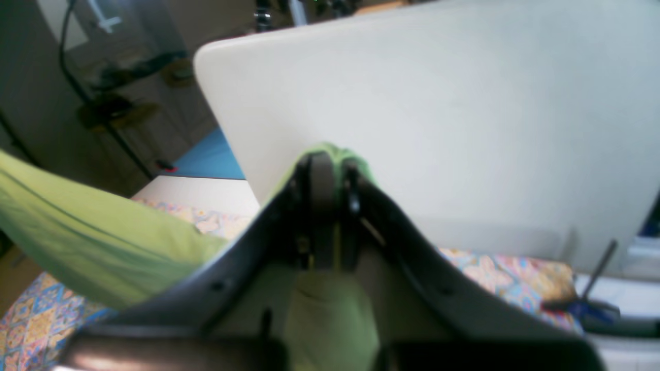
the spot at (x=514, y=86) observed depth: 14.5 inches
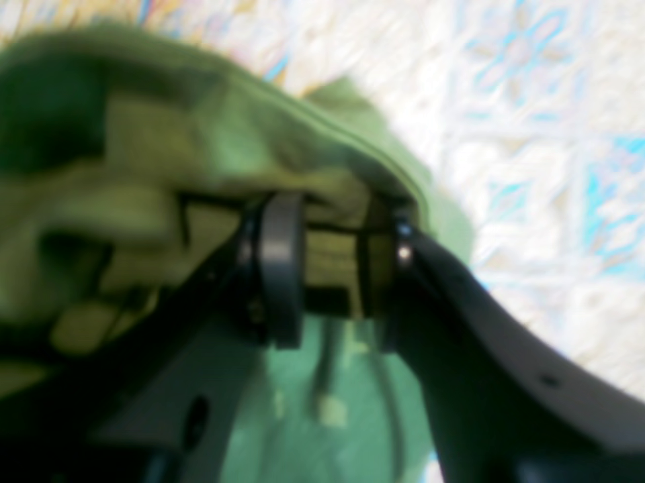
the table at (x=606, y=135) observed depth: 8.5 inches
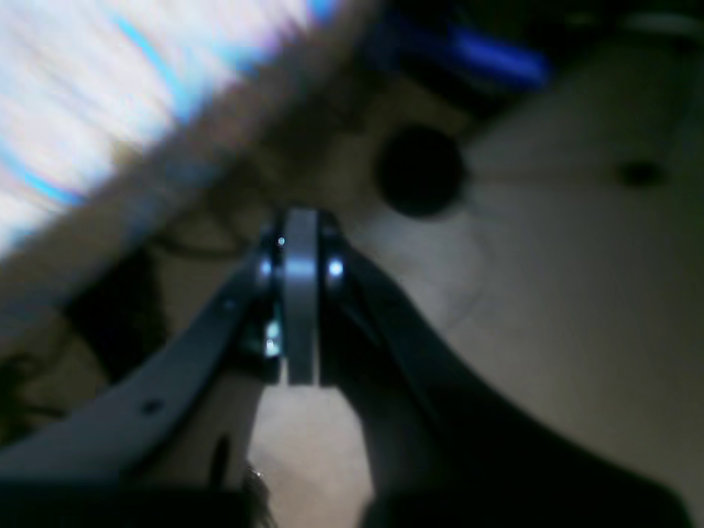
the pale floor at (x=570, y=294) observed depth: 18.6 inches
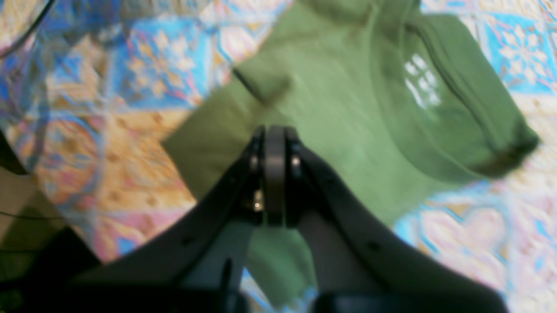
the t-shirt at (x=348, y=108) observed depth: 8.5 inches
